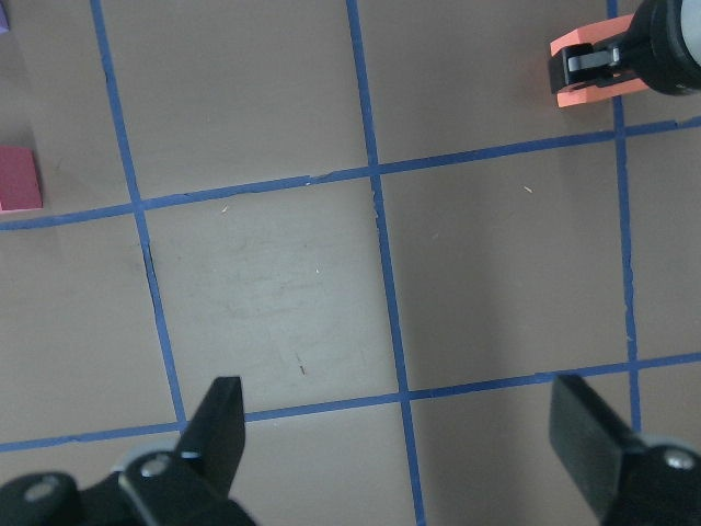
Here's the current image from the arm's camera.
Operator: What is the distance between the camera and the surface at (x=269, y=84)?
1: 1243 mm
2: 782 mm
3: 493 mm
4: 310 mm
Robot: 3
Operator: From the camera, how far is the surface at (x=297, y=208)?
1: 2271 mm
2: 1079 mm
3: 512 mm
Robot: 3
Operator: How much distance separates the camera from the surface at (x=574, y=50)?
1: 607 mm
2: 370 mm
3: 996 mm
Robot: 2
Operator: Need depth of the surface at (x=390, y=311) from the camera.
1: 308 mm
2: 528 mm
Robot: 2
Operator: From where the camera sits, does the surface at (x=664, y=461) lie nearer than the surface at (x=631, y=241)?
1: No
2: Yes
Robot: 2
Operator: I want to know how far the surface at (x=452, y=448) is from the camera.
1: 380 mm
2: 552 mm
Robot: 2
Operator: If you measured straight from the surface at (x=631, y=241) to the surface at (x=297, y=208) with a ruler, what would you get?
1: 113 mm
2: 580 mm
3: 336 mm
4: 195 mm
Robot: 3
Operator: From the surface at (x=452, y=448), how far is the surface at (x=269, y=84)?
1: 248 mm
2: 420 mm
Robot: 2
